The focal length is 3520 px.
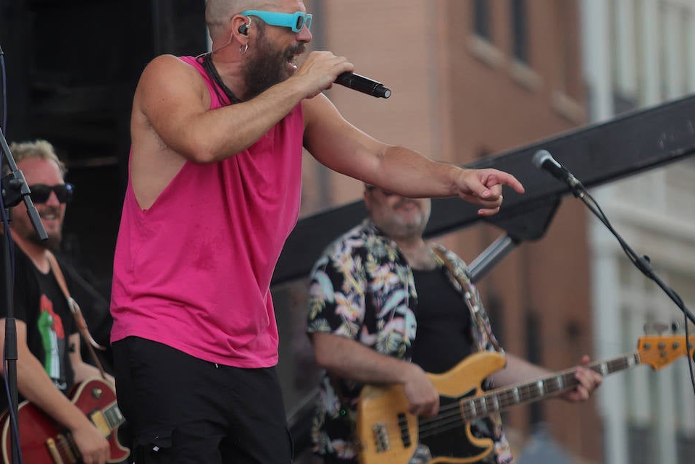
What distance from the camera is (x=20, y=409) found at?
1123 centimetres

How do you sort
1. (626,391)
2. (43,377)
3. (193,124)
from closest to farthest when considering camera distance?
(193,124)
(43,377)
(626,391)

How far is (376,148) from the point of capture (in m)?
10.2

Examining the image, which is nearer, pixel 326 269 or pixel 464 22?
pixel 326 269

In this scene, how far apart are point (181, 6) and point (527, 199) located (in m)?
1.55

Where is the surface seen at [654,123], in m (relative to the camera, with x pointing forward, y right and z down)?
(13.52, 1.18, -0.42)

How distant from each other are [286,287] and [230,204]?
5.80 metres

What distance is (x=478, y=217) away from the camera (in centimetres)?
1352

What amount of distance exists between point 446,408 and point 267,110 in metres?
3.73

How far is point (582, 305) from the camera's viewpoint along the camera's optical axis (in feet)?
173

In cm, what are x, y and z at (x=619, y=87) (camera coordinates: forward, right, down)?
(5493, 425, -226)

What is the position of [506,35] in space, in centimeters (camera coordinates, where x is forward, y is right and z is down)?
(4844, 219, -270)

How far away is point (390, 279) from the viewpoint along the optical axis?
12374 mm

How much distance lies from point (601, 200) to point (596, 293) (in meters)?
1.57

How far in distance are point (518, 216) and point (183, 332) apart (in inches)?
194

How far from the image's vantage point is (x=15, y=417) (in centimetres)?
992

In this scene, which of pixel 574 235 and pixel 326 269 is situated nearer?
pixel 326 269

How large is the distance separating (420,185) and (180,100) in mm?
989

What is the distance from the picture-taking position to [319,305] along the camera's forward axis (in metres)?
12.3

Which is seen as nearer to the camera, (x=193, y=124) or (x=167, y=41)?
(x=193, y=124)

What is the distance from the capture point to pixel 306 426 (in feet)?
44.5

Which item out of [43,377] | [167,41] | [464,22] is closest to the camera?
[43,377]

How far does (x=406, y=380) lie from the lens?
478 inches
